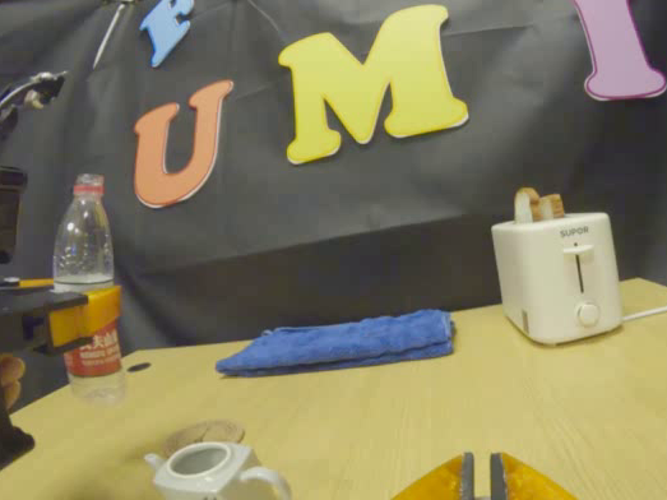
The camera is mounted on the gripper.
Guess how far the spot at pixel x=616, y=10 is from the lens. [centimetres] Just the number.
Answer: 57.5
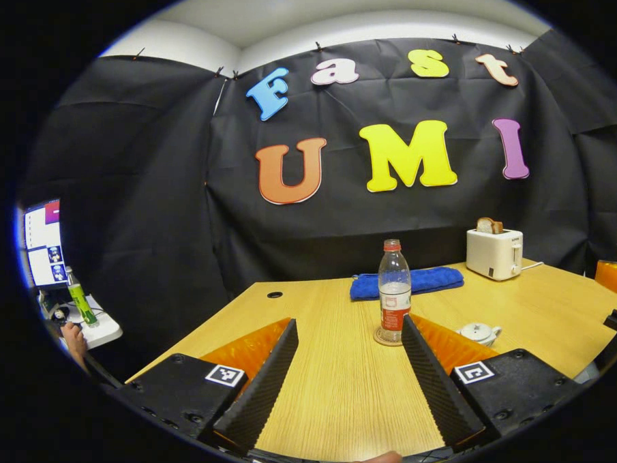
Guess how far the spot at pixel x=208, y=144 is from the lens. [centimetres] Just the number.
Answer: 84.5
